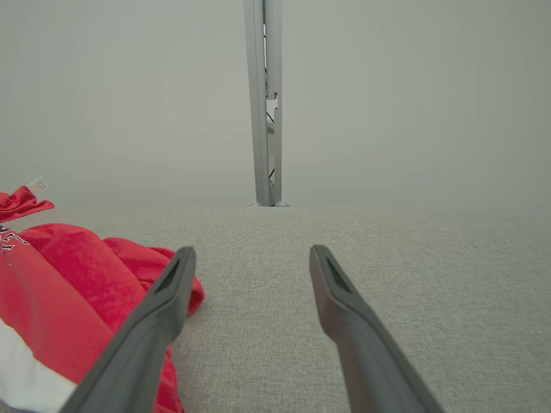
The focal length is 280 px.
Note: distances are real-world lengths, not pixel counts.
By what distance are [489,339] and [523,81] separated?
0.608 m

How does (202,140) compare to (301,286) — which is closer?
(301,286)

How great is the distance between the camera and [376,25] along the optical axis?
1.888ft

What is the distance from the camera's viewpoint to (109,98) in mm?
646

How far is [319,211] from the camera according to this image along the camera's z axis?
0.418 meters

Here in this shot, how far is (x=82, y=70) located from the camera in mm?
621

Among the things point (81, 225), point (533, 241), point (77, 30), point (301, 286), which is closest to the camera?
point (301, 286)

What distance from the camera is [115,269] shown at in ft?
0.666

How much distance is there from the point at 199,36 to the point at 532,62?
0.646 meters

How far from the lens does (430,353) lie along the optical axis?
19.8 cm

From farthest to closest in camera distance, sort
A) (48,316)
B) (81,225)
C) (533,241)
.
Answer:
(81,225), (533,241), (48,316)

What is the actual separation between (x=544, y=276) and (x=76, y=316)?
1.288 ft

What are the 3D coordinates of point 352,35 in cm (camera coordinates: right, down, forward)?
(14.7, -32.9, 58.5)

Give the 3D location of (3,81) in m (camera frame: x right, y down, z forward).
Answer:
(-0.660, -0.308, 0.633)

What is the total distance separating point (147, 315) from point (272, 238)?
0.889ft

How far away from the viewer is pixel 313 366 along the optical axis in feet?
0.611

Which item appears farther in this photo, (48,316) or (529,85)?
(529,85)

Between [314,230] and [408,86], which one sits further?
[408,86]

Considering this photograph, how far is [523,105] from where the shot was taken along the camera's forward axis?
0.614 m

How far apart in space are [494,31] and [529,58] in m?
0.088

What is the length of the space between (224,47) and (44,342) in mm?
612

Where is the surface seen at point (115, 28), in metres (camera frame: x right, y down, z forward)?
(-0.337, -0.374, 0.587)

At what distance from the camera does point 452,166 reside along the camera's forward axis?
67.8 cm
